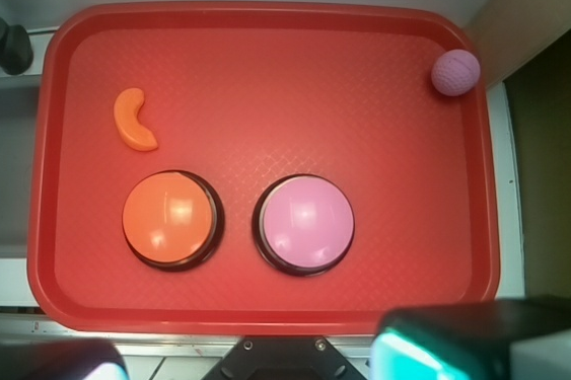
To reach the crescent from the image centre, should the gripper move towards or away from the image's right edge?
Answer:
Away from.
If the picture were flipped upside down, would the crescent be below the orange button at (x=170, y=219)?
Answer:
Yes.
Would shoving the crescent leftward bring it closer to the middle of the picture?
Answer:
No.
